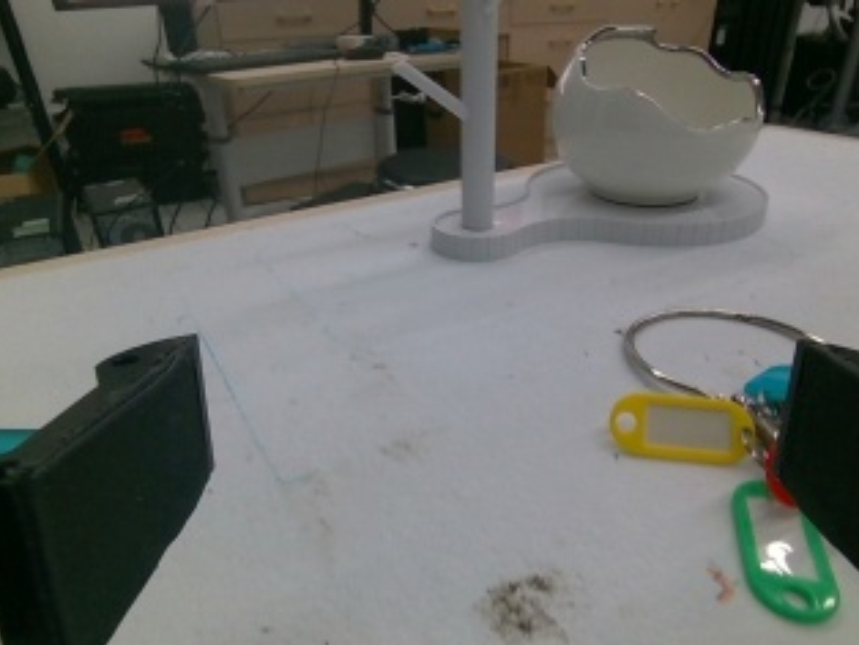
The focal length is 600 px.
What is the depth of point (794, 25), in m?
2.901
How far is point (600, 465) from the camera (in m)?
0.204
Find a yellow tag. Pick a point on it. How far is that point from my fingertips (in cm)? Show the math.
Where the fingertips would meet: at (483, 367), depth ≈ 11.4 cm
Yellow tag: at (668, 427), depth ≈ 21.0 cm
Ahead = object depth − fingertip depth = 21.0 − 11.4 = 9.6 cm
Right of the fingertips ≈ 7.4 cm
Down from the fingertips ≈ 2.8 cm
Distance = √(ahead² + right² + down²) = √(9.6² + 7.4² + 2.8²) = 12.4 cm
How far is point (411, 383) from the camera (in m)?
0.251
